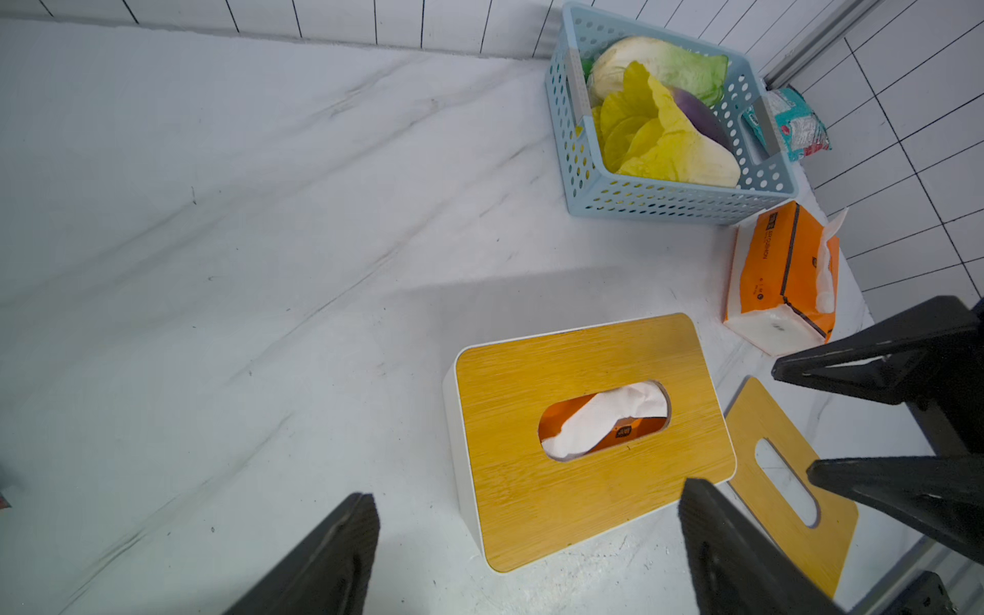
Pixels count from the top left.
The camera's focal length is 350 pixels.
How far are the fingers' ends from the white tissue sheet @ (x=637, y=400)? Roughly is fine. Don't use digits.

nineteen centimetres

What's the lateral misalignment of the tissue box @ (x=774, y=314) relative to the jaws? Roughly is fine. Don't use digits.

twenty-nine centimetres right

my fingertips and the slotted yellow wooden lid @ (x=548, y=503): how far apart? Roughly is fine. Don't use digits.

fourteen centimetres

